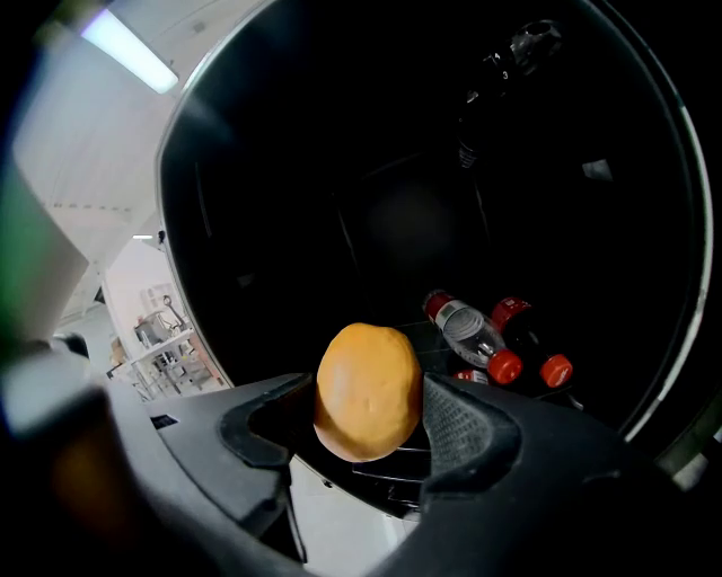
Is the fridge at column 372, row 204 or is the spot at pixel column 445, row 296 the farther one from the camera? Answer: fridge at column 372, row 204
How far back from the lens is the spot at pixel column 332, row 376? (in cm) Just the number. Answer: 8.2
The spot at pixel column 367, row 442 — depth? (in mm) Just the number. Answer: 71
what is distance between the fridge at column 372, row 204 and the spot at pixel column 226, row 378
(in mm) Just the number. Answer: 371
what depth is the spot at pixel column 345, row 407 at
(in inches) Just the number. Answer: 3.0
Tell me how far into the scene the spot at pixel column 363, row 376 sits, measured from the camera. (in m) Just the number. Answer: 0.079
